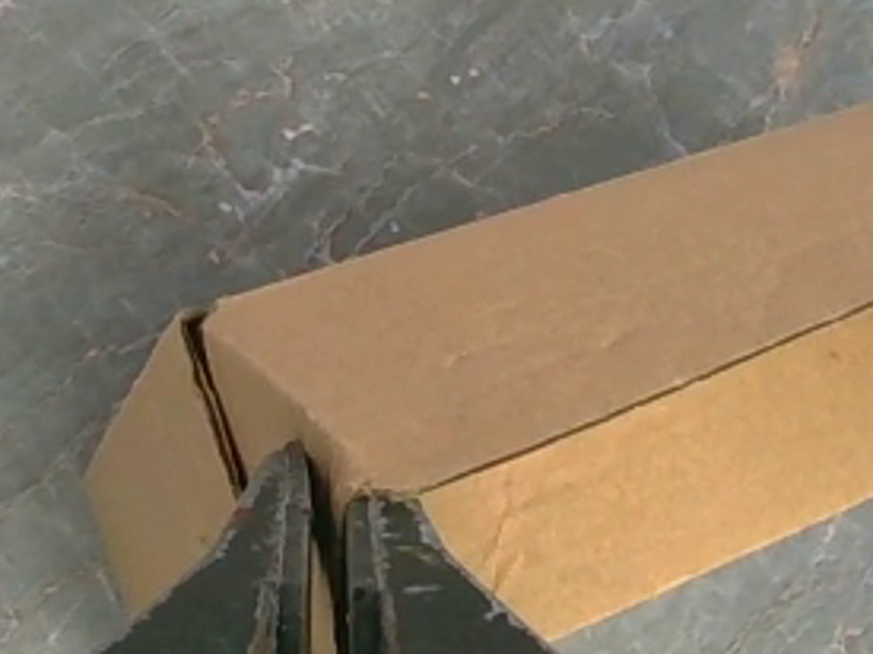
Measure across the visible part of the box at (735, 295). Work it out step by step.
Real size ≈ 6.6 cm
Edges: (693, 156), (805, 524)
Size in the image = √((805 − 693)² + (524 − 156)²) = 385 px
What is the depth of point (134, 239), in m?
0.357
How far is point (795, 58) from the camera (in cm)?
45.3
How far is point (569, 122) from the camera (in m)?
0.414
